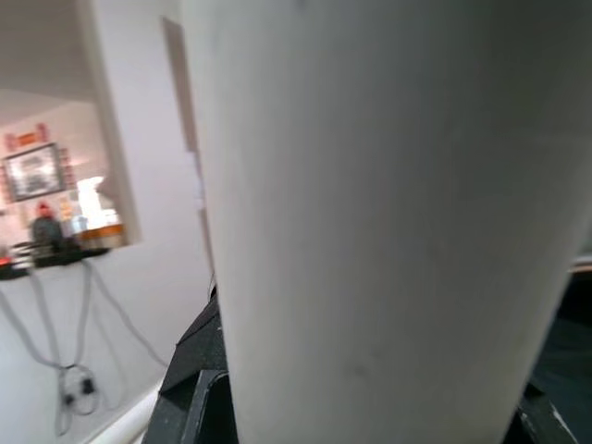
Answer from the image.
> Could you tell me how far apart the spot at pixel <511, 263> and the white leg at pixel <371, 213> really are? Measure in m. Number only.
0.020
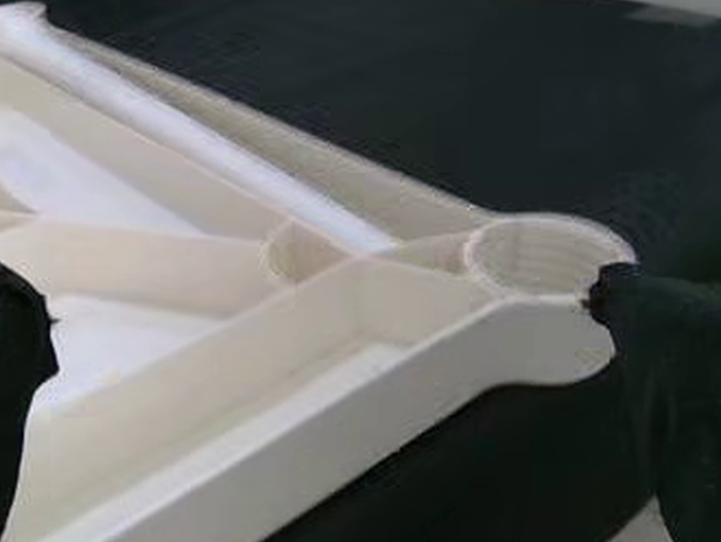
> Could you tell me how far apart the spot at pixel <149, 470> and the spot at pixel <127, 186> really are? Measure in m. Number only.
0.216
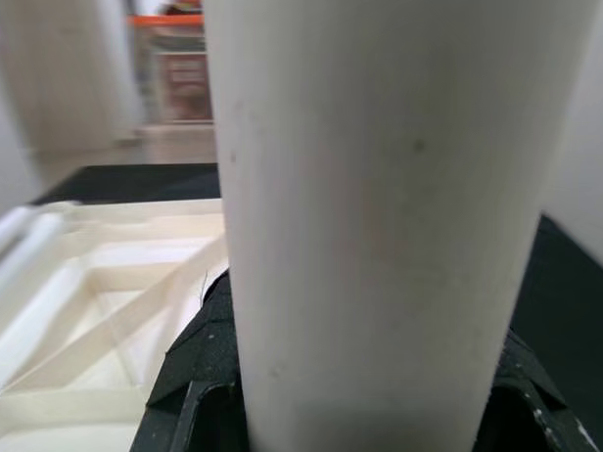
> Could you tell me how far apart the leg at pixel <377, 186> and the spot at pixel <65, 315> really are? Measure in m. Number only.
0.415
